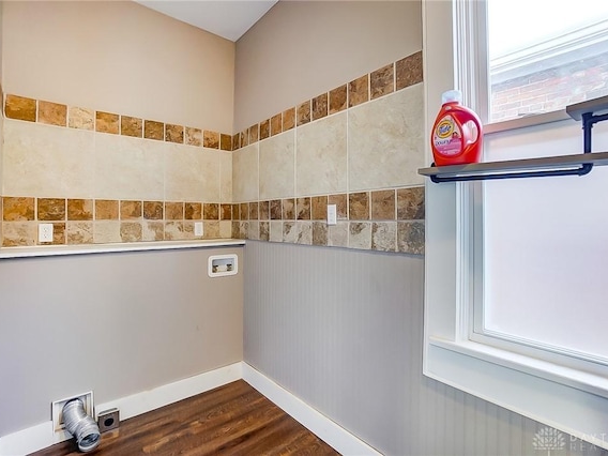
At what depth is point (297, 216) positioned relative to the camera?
1.72 meters

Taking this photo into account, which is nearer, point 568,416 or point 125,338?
point 568,416

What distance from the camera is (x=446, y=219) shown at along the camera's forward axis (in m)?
1.04

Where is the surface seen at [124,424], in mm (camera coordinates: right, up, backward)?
(-976, -1071, -1689)

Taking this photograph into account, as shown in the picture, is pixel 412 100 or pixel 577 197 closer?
pixel 577 197

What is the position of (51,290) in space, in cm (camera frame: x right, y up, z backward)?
(-126, -31, -156)

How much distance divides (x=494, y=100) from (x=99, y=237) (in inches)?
79.0

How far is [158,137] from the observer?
6.44 ft

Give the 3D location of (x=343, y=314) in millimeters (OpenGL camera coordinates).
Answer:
(188, -413, -1466)

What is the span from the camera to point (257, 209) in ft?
6.70

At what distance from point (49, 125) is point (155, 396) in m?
1.61

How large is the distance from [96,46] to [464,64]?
1.92m

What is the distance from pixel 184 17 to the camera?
201 centimetres

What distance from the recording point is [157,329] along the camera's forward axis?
1.87 meters

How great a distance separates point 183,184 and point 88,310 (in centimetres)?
91

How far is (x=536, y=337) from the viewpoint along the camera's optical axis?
926mm

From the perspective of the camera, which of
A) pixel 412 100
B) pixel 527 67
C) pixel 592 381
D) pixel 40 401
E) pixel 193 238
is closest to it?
pixel 592 381

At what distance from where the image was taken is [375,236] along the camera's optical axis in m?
1.31

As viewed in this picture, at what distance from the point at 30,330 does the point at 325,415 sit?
1.51 m

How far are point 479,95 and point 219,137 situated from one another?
172cm

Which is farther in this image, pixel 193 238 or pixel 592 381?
pixel 193 238

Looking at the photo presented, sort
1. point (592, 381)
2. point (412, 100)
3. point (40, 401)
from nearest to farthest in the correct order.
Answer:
point (592, 381) → point (412, 100) → point (40, 401)

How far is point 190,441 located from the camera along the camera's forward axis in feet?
5.11
